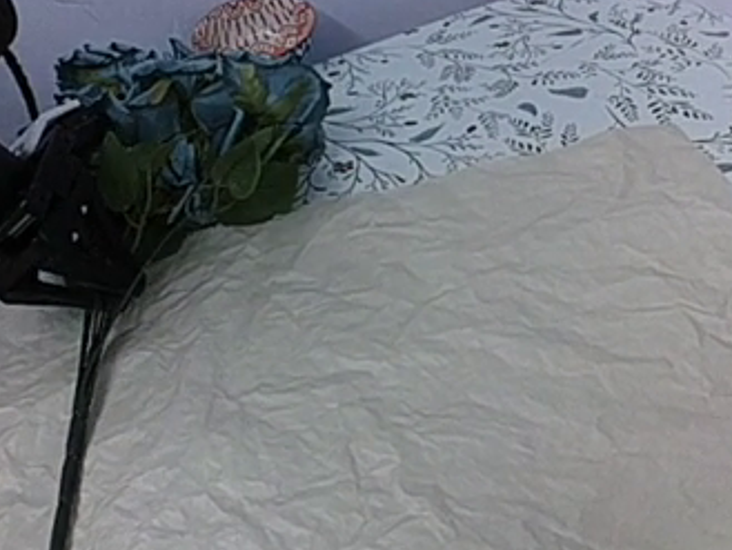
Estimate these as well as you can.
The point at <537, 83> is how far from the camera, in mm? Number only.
574
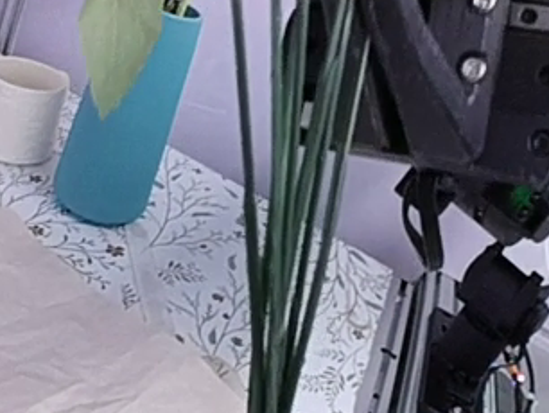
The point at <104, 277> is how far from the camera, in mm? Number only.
513
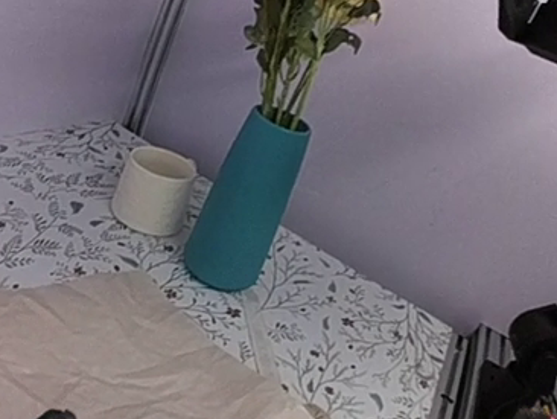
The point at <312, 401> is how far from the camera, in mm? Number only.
511
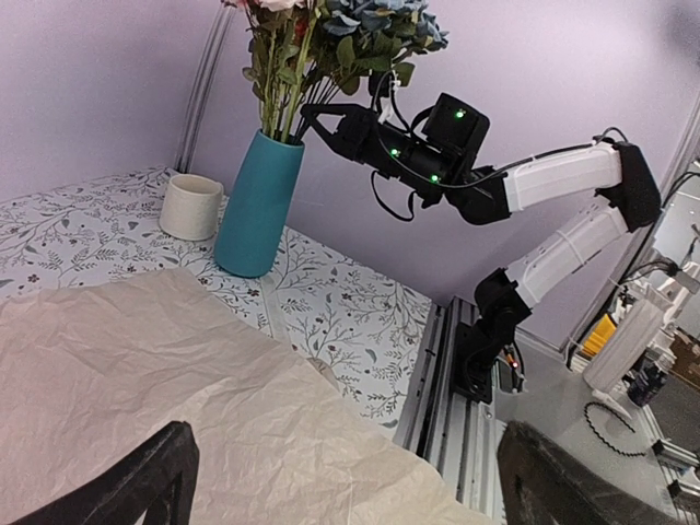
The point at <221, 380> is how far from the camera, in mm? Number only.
352
